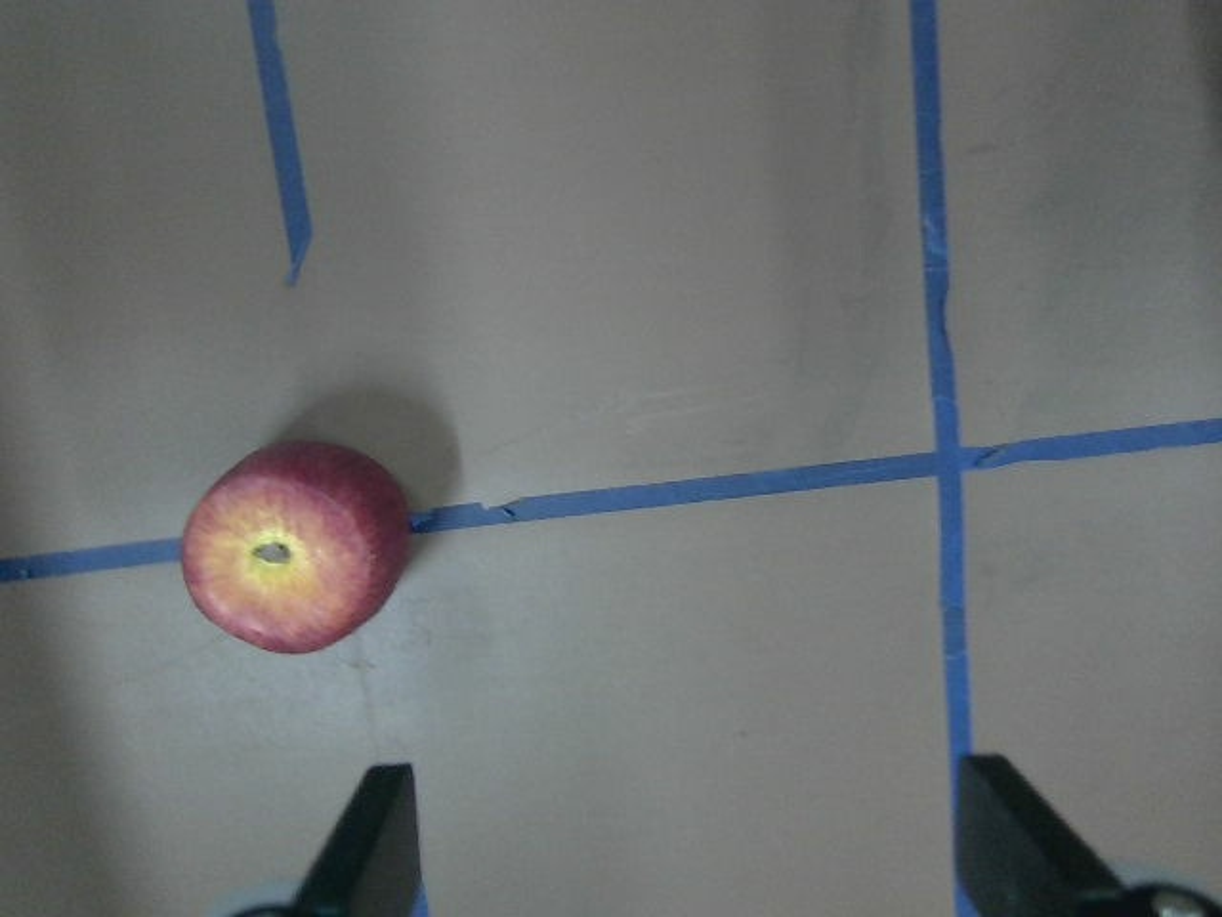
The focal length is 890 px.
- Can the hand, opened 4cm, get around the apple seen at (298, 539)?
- no
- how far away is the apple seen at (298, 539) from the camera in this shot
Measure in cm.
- Estimated at 30.0cm.
